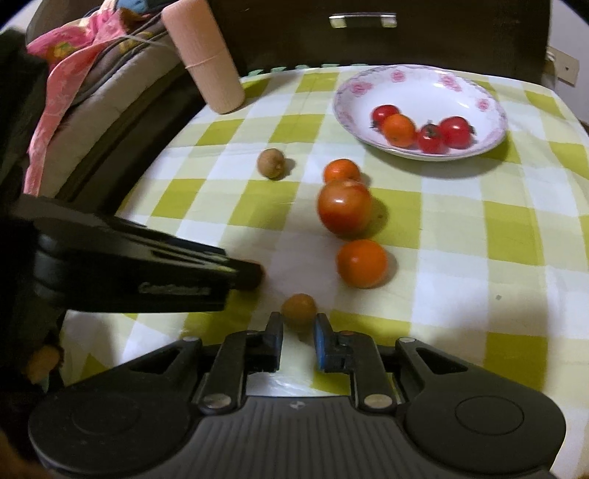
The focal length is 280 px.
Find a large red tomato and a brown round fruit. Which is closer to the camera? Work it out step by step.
Large red tomato: pixel (344, 202), depth ≈ 18.6 cm
Brown round fruit: pixel (271, 160), depth ≈ 24.7 cm
Compare the depths: 18.6 < 24.7
Closer to the camera: large red tomato
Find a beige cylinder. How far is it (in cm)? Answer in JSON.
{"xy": [199, 35], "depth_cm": 23.8}
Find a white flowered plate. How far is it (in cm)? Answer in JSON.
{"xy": [426, 94], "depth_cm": 26.0}
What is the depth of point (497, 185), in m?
0.195
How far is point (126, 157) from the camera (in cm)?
31.2
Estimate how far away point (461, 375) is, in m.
0.061
